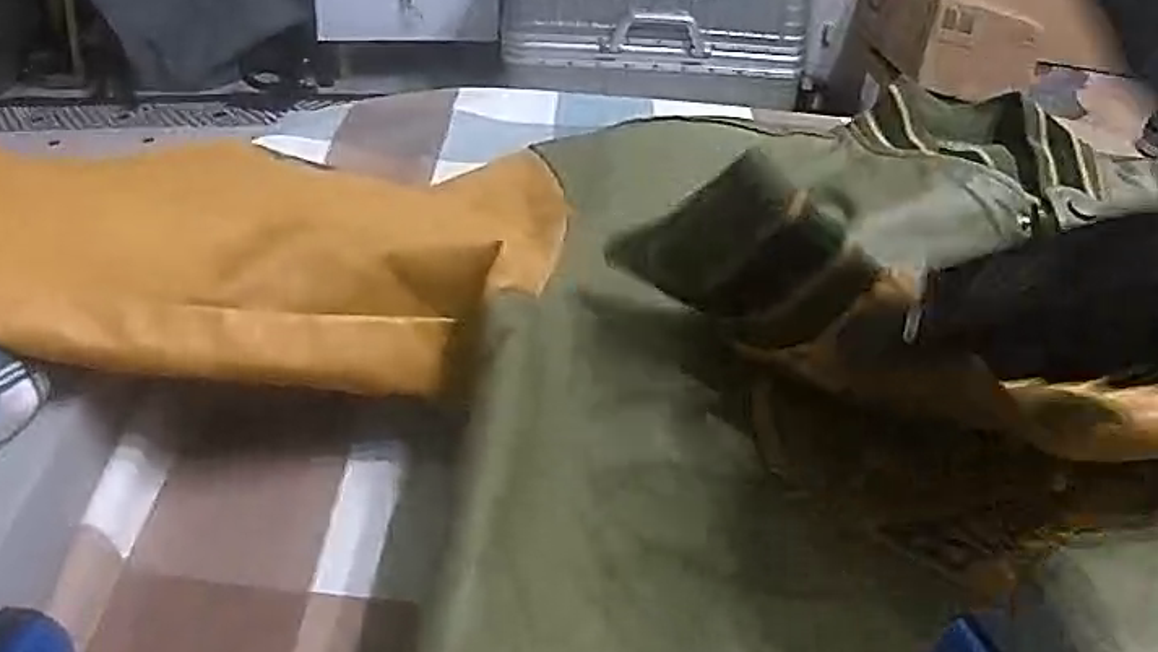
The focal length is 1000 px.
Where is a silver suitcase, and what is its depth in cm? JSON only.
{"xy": [593, 15], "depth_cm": 136.8}
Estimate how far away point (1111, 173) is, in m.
0.504
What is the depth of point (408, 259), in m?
0.295
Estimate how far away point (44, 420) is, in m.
0.256
